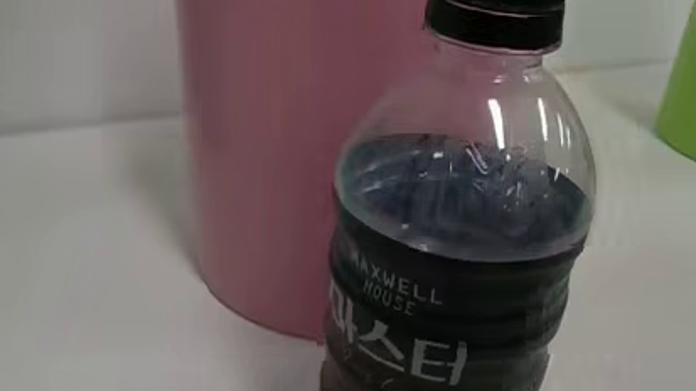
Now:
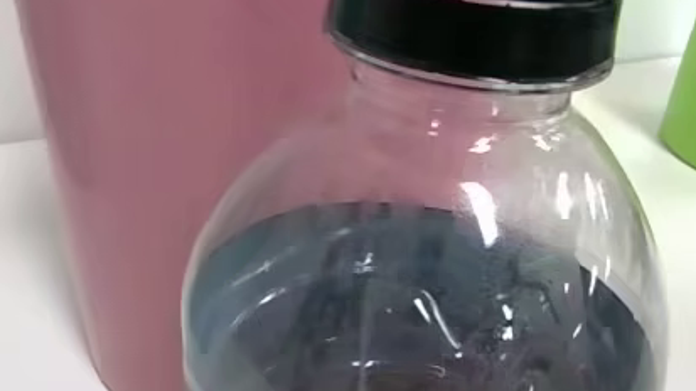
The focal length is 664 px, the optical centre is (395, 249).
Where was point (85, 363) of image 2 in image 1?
[198, 278]
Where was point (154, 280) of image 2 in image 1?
[270, 202]
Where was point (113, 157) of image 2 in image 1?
[252, 113]
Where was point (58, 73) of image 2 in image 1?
[218, 56]
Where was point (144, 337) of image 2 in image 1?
[256, 247]
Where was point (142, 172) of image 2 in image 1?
[272, 123]
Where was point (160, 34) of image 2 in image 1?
[297, 31]
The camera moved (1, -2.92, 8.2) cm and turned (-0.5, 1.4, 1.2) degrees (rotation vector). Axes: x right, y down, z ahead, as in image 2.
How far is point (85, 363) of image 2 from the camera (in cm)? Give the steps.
Match in image 1: (198, 278)
Lens distortion: small
Corrected for the turn = (198, 278) rotated by (0.5, -1.4, -1.2) degrees = (181, 277)
Parallax in x = 181 - 85 = 96 px
Pixels from centre = 181 - 395 = -214 px
Depth = (focal length * move right - pixels from centre * move ahead) / parallax = (664 * 1 - (-214) * 8.2) / 96 = (664 - (-1754.8)) / 96 = 2418.8 / 96 = 25.2 cm
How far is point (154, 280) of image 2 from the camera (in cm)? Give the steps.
Match in image 1: (270, 202)
Lens distortion: small
Corrected for the turn = (270, 202) rotated by (0.5, -1.4, -1.2) degrees = (252, 199)
Parallax in x = 252 - 154 = 98 px
Pixels from centre = 252 - 395 = -143 px
Depth = (focal length * move right - pixels from centre * move ahead) / parallax = (664 * 1 - (-143) * 8.2) / 98 = (664 - (-1172.6)) / 98 = 1836.6 / 98 = 18.7 cm
